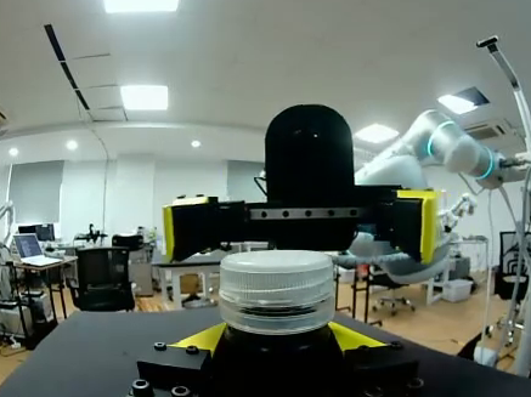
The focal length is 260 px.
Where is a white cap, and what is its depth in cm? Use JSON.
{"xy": [276, 291], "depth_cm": 8.4}
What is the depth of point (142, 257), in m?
2.246
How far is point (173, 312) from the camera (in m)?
0.590
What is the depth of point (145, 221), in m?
3.081
